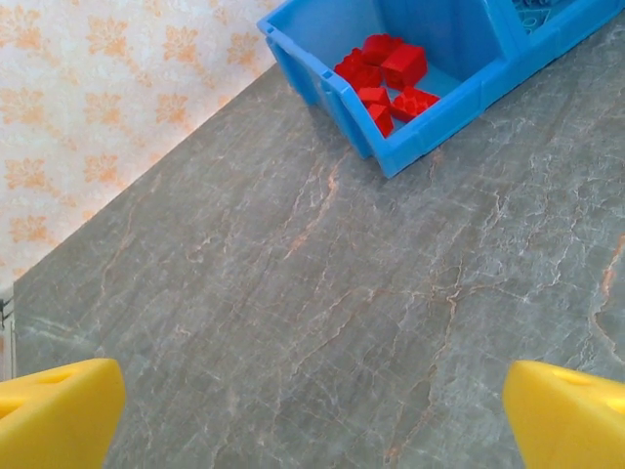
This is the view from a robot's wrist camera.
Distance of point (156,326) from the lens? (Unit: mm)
423 millimetres.

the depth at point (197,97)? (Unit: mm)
599 millimetres.

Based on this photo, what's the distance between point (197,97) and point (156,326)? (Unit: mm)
362 millimetres.

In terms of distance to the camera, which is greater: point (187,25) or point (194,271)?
Point (187,25).

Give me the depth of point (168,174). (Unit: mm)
568 millimetres.

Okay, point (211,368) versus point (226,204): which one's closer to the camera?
Point (211,368).

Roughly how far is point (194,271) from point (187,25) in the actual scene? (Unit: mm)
351 millimetres.

